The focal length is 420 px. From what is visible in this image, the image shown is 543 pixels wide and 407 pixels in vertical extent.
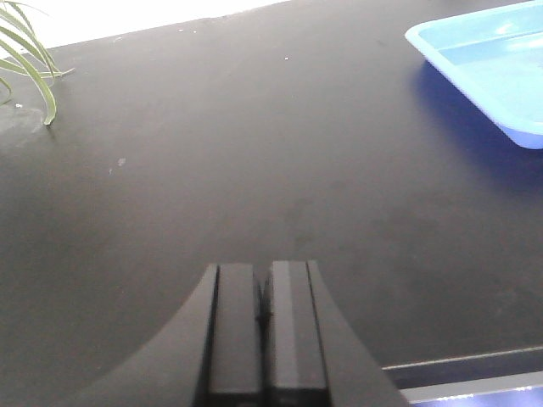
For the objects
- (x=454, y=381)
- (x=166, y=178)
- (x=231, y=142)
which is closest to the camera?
(x=454, y=381)

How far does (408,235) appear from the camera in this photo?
11.14 inches

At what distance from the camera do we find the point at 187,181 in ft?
1.254

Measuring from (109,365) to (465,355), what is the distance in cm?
19.6

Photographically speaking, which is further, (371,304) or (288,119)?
(288,119)

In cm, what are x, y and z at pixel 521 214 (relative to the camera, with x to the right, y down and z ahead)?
(17.1, 1.9, 27.9)

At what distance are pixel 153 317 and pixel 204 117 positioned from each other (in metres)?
0.264

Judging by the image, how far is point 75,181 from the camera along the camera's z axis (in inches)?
16.50

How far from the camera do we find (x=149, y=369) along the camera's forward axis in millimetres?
71

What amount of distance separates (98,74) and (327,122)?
1.376 feet

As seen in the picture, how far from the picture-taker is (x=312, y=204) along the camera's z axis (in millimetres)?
324

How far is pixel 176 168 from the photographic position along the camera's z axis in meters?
0.403

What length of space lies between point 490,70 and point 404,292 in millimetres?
305

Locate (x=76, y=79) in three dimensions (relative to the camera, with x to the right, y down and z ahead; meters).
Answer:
(-0.293, -0.168, 0.659)

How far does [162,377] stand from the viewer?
69mm

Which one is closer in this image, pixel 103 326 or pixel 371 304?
pixel 371 304

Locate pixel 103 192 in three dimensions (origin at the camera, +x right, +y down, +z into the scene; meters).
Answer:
(-0.149, 0.007, 0.392)

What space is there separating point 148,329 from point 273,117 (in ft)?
0.854

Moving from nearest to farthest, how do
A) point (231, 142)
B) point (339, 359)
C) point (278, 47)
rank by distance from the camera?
point (339, 359) → point (231, 142) → point (278, 47)

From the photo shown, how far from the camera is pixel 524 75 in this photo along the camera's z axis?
41.9cm

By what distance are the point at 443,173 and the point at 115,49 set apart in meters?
0.620

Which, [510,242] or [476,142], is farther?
[476,142]

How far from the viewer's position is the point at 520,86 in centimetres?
40.4
